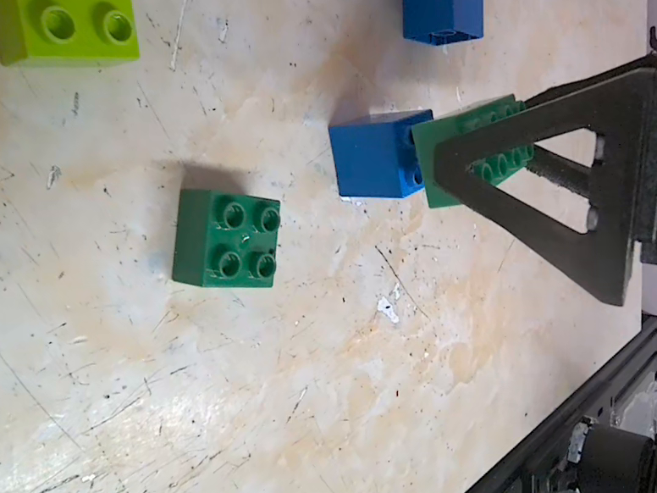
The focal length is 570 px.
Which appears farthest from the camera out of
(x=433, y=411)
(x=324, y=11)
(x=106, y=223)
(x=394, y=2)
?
(x=433, y=411)

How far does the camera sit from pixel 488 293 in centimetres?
38.5

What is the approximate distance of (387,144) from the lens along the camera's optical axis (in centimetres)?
24.1

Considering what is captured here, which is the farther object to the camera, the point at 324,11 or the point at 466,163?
the point at 324,11

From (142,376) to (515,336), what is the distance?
0.977ft

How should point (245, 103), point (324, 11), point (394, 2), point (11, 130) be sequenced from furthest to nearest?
point (394, 2)
point (324, 11)
point (245, 103)
point (11, 130)

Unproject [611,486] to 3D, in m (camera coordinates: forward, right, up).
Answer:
(0.456, 0.238, -0.187)

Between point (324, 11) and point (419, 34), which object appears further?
point (419, 34)

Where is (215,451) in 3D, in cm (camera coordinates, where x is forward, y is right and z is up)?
(22.9, -4.2, -7.4)

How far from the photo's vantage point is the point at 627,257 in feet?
0.544

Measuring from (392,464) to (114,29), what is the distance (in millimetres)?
245

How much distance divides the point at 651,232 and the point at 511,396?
286mm

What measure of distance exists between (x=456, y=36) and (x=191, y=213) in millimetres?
183

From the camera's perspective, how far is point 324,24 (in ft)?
0.843

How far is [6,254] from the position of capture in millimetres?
173

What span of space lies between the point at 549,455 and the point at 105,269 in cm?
39.5

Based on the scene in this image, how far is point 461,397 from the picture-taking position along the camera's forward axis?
36.4 cm

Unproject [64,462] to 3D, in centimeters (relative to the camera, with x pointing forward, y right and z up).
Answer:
(18.9, -8.1, -6.3)

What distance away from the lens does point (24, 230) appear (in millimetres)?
176

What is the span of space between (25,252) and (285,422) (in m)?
0.127

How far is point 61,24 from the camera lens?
0.522ft

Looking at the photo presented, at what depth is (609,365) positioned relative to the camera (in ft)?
1.939

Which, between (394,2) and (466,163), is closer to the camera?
(466,163)
